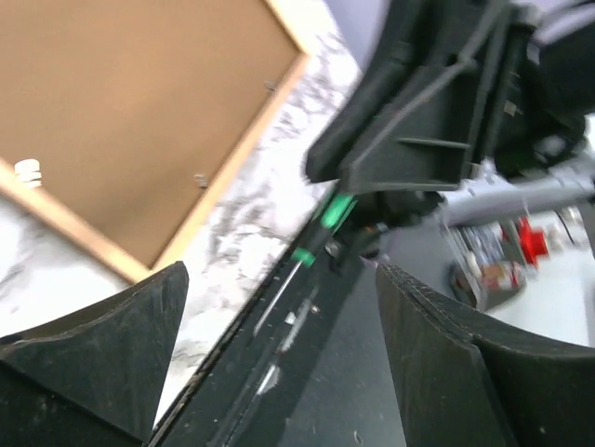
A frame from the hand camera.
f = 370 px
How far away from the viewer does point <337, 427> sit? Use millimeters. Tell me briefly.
The camera is separated from point <337, 427> by 480 millimeters.
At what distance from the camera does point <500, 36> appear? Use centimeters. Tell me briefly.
Point <500, 36> lies at roughly 18.1 centimeters from the camera.
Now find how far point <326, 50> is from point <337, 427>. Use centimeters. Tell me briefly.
A straight line from point <337, 427> to point <326, 50> would be 59.8 centimeters long.
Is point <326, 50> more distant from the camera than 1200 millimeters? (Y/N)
N
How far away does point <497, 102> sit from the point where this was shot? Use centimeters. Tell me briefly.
Seen from the camera, point <497, 102> lies at a depth of 19.5 centimeters.
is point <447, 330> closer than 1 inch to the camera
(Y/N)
N
